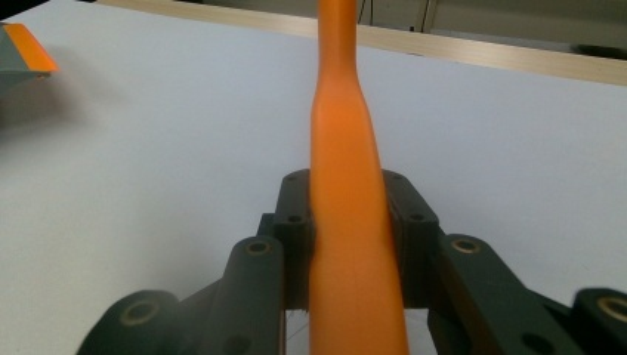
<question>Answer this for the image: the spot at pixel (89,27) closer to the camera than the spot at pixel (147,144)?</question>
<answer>No.</answer>
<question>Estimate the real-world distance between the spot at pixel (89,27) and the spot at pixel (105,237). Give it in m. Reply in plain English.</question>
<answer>About 0.357 m, straight-line.</answer>
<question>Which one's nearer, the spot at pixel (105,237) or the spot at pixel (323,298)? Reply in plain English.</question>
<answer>The spot at pixel (323,298) is closer to the camera.</answer>
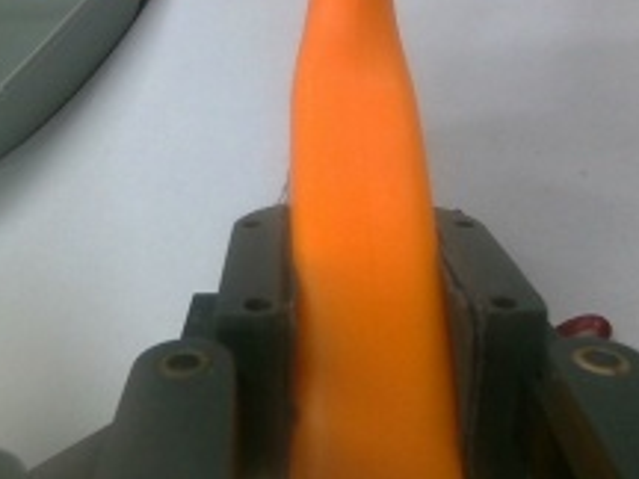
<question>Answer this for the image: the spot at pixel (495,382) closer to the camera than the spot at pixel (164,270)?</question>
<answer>Yes.</answer>
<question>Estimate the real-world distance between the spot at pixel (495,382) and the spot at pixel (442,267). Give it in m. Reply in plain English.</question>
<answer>About 0.018 m, straight-line.</answer>
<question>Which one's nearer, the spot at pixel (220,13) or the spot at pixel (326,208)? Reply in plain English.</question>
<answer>The spot at pixel (326,208) is closer to the camera.</answer>
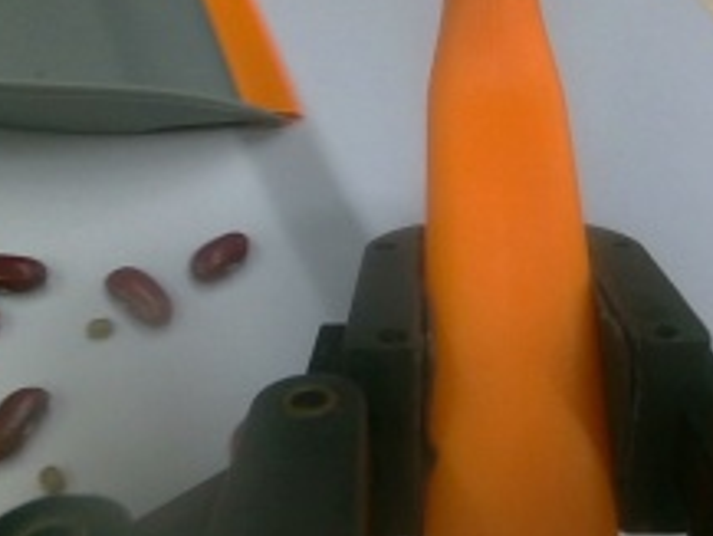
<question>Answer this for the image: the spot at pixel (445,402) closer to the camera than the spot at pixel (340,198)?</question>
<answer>Yes.</answer>
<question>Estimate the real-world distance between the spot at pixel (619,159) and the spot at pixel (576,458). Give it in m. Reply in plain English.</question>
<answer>About 0.148 m, straight-line.</answer>
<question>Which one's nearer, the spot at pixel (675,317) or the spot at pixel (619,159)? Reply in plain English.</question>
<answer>The spot at pixel (675,317) is closer to the camera.</answer>
